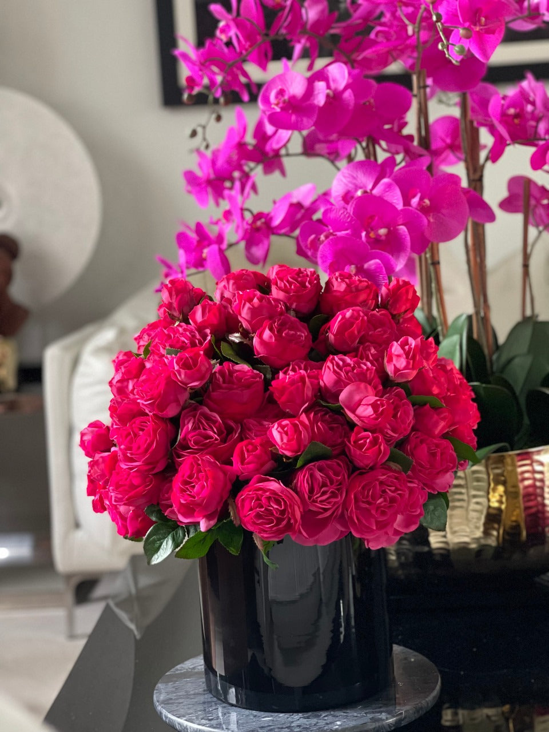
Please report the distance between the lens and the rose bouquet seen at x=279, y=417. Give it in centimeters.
about 131.4 centimeters
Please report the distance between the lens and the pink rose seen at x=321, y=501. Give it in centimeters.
about 125.9 centimeters
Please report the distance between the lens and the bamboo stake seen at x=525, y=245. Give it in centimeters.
about 177.3 centimeters
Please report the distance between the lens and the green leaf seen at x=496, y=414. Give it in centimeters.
about 161.5 centimeters
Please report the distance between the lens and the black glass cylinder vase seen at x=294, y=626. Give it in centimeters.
about 133.3 centimeters
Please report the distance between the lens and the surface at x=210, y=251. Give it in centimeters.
about 164.0 centimeters
